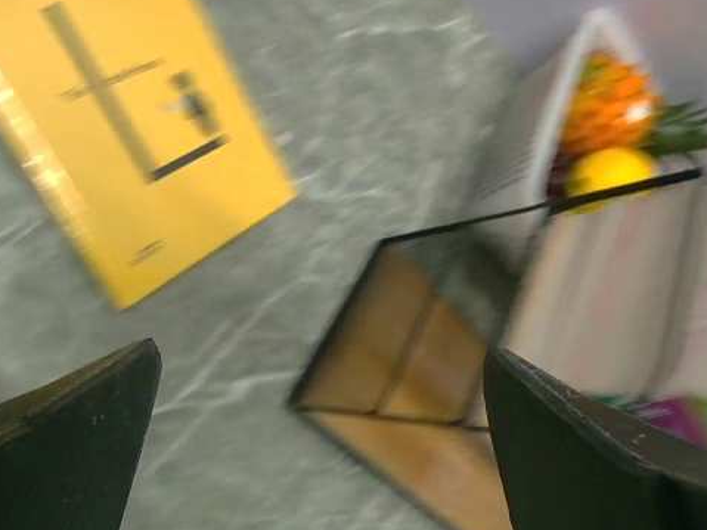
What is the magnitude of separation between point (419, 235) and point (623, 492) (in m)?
0.380

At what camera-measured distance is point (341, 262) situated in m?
0.457

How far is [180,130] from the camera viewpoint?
364 mm

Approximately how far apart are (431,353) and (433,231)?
0.378 ft

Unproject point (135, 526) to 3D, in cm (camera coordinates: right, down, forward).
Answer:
(-13.1, 15.6, 33.5)

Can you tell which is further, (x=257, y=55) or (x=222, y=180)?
(x=257, y=55)

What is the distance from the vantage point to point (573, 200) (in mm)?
358

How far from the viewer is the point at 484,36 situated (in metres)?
0.608

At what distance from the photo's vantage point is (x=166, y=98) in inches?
14.15

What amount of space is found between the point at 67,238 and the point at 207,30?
0.165 meters

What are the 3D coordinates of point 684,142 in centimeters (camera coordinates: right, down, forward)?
(32.4, -12.0, 57.3)

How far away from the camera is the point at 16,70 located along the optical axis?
30.8 cm

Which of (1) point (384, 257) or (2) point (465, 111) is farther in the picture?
(2) point (465, 111)

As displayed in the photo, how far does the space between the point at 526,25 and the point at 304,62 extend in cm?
27.4

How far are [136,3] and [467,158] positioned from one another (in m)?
0.332

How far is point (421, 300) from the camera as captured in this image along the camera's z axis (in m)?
0.493

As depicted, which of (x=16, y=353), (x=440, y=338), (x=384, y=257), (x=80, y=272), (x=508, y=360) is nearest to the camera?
(x=508, y=360)

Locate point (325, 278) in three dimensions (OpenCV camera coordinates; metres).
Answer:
(-0.022, 0.010, 0.445)

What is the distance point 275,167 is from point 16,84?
0.540 ft

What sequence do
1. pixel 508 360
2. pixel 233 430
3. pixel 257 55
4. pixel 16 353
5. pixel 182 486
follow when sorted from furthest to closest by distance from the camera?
1. pixel 257 55
2. pixel 233 430
3. pixel 182 486
4. pixel 16 353
5. pixel 508 360

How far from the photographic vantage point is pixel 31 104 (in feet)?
1.020

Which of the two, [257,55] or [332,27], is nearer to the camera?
[257,55]

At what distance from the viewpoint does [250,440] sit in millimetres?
390
